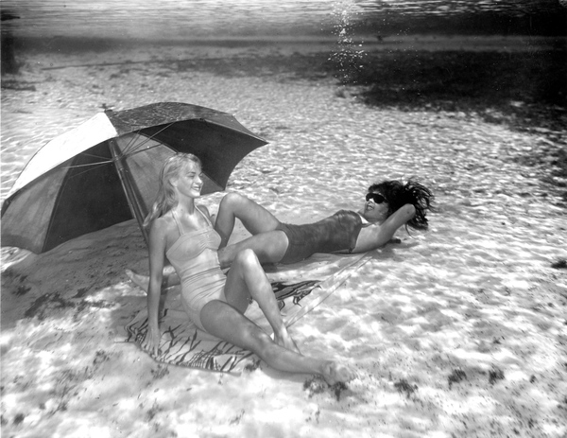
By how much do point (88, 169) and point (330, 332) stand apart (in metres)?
2.20

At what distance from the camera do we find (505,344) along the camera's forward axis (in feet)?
9.73

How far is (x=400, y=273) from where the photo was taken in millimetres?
3721

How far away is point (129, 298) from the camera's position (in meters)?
3.61

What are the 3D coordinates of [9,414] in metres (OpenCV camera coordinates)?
(-1.53, 1.10, 2.64)

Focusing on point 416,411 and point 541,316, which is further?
point 541,316

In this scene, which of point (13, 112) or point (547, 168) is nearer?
point (547, 168)

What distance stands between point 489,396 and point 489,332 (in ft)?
1.95

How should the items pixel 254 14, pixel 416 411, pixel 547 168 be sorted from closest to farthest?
pixel 416 411 < pixel 547 168 < pixel 254 14

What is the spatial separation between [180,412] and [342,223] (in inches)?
74.5

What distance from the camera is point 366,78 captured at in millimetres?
9992

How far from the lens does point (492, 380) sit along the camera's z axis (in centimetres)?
268

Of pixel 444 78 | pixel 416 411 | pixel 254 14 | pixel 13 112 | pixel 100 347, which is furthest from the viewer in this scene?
pixel 254 14

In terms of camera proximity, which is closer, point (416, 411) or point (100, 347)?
point (416, 411)

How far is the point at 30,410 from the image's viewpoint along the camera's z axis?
266 centimetres

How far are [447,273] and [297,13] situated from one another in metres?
11.2

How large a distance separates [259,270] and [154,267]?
2.23 ft

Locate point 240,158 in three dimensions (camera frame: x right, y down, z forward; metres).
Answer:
(-0.38, -0.53, 4.16)

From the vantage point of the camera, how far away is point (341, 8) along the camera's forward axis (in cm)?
1309

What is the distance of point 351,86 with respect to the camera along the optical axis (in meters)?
9.48

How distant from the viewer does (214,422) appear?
246 cm

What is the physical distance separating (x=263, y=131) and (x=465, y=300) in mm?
4500

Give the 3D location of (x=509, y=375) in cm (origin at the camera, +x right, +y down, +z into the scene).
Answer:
(131, 90, 272)
